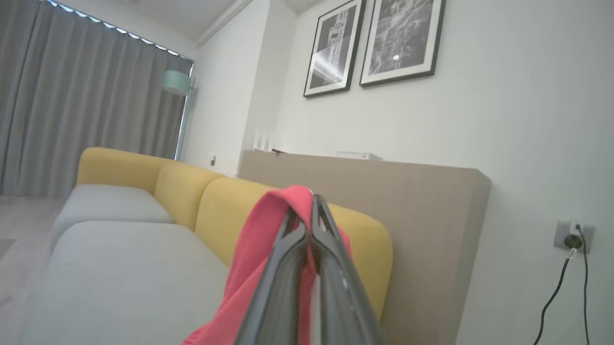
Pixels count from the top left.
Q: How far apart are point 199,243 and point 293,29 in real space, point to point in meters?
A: 1.83
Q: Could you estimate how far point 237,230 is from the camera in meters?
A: 1.03
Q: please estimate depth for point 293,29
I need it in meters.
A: 1.95
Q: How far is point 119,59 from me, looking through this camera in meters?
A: 2.63
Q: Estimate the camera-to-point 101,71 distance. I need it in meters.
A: 2.54
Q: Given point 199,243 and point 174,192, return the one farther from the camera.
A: point 174,192
